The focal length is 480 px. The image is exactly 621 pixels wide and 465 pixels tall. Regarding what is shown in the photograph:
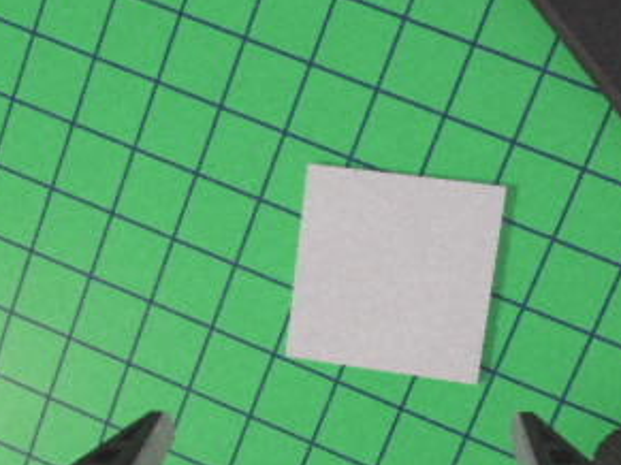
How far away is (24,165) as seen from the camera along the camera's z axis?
213mm

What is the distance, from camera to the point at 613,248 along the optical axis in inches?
6.21

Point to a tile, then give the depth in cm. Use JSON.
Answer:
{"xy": [393, 271], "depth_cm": 17.3}

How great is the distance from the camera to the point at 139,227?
0.658 ft

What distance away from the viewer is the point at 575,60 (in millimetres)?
166

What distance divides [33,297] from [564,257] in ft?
0.680

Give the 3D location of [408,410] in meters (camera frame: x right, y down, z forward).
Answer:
(0.038, 0.068, 0.170)

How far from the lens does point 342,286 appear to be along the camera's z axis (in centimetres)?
17.7

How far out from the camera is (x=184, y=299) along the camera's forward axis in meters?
0.194

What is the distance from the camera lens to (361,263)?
0.579 ft

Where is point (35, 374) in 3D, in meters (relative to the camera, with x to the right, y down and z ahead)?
(-0.109, 0.060, 0.207)

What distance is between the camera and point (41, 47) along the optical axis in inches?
8.45
